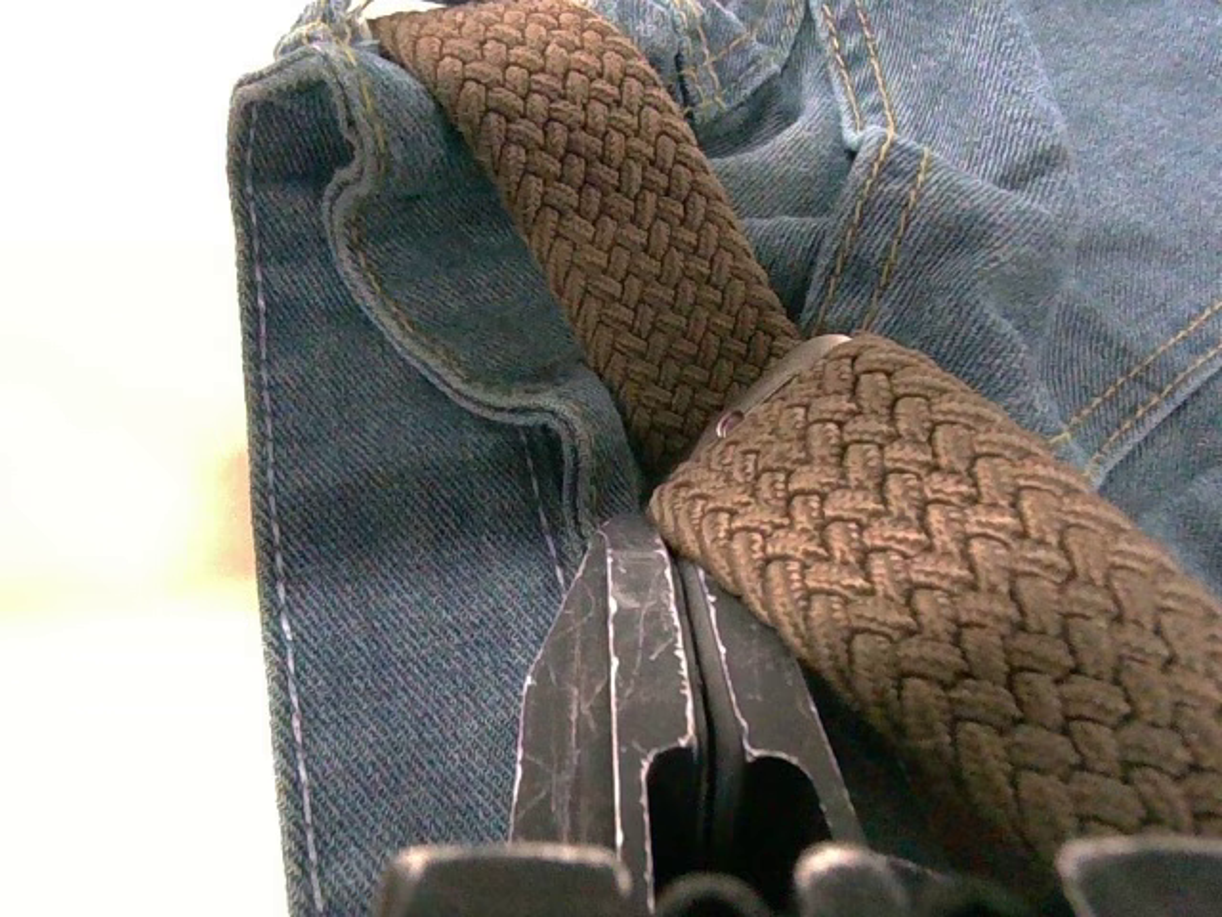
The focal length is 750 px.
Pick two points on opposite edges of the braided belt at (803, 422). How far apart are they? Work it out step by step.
Physical size ≈ 3.2 cm
Endpoints: (680, 552), (882, 340)
Apparent size = sqrt((882 - 680)^2 + (552 - 340)^2) = 293 px
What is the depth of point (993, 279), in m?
0.116
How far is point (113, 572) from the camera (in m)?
0.095
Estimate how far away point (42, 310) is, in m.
0.116
